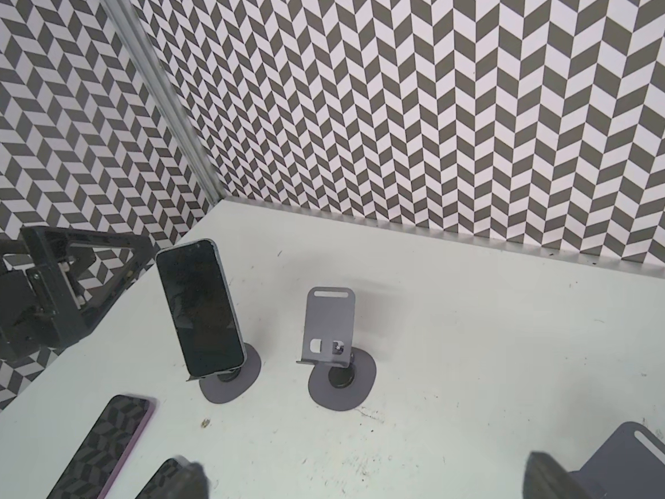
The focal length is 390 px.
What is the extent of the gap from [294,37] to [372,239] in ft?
0.985

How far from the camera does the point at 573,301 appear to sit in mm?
459

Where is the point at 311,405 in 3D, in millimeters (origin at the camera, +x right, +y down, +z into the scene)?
(-22, 177, 450)

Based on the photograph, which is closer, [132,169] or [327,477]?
[327,477]

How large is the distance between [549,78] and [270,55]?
1.240ft

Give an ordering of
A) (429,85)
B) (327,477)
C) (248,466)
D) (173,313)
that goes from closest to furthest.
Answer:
(327,477), (248,466), (173,313), (429,85)

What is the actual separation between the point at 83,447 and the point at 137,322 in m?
0.195

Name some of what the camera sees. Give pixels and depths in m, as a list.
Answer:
- phone (200, 309): 0.455 m

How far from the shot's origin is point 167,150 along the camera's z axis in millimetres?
809

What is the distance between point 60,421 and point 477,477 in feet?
1.784

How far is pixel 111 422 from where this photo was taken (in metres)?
0.498

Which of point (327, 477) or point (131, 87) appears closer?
point (327, 477)

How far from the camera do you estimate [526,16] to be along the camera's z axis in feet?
1.291

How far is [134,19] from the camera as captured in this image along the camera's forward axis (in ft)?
2.263

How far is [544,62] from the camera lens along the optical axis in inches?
16.07

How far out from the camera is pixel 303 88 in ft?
1.932

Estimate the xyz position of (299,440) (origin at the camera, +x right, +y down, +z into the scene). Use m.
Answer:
(-0.035, 0.203, 0.423)

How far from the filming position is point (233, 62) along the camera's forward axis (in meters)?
0.631
